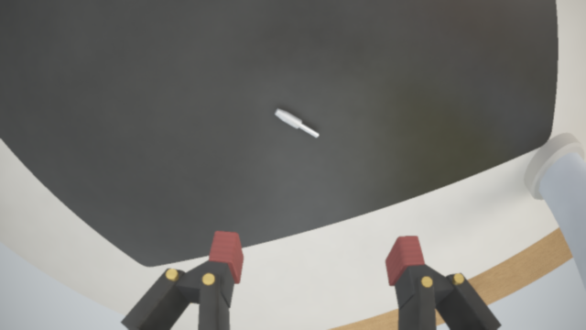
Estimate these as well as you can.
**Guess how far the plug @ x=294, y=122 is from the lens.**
205 millimetres

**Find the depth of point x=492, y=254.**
363 millimetres

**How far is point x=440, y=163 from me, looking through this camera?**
237 millimetres

